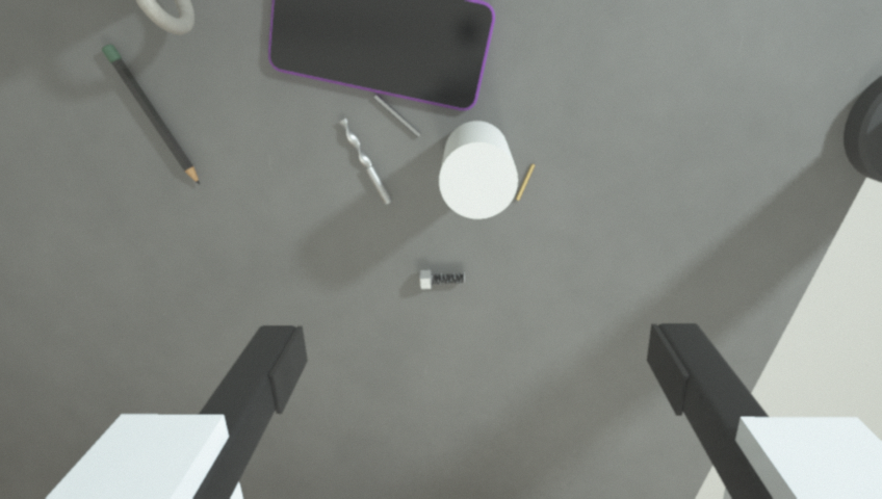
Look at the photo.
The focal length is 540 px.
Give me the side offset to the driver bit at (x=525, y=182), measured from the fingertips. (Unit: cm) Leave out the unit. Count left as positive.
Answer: -4.4
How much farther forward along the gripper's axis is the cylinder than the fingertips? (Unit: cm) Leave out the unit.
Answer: 20.2
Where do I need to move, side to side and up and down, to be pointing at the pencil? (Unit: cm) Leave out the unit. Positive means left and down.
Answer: [24.9, -2.5]
